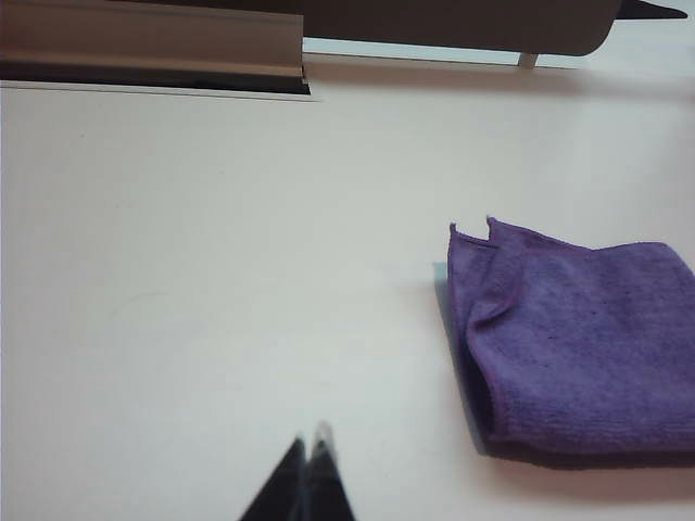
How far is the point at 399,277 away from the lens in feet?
1.015

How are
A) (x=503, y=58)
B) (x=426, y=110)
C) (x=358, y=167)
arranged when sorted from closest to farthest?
(x=358, y=167) < (x=426, y=110) < (x=503, y=58)

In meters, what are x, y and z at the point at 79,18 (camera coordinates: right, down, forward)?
(-0.291, -0.256, 0.519)

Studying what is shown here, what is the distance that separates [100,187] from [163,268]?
10.5cm

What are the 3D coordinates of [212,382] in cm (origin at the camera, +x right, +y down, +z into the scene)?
(-6.8, 5.7, 23.4)

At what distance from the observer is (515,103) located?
57.2 centimetres

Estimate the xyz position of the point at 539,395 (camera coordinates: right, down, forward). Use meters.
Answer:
(0.078, 0.057, 0.211)

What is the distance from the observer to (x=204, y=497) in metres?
0.193

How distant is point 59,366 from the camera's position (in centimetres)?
23.2

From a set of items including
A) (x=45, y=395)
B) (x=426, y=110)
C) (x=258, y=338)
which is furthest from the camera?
(x=426, y=110)

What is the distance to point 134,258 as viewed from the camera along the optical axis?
296 millimetres

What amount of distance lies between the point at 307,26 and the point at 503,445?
21.11 inches

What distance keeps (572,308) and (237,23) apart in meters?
0.470

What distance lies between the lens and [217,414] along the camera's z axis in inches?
8.73

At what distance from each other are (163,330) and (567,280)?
23.6 cm

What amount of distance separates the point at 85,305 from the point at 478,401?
20.9 cm

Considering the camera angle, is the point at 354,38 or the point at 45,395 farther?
the point at 354,38

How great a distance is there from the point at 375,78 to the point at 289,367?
43.9 cm

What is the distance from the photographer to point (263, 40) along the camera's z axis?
0.565 m

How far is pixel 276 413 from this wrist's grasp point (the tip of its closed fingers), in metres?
0.137

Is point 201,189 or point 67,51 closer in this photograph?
point 201,189

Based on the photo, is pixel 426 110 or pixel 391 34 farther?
pixel 391 34

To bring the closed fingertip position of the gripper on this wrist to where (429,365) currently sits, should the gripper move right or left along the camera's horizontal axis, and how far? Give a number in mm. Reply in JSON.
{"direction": "right", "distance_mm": 47}

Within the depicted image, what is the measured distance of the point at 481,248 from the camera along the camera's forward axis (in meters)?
0.306

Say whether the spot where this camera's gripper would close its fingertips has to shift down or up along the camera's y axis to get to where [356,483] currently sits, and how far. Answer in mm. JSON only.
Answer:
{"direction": "down", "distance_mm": 54}

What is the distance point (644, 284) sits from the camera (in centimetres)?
29.7

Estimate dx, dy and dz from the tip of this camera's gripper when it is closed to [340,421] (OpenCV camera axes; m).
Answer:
(0.002, 0.035, 0.130)
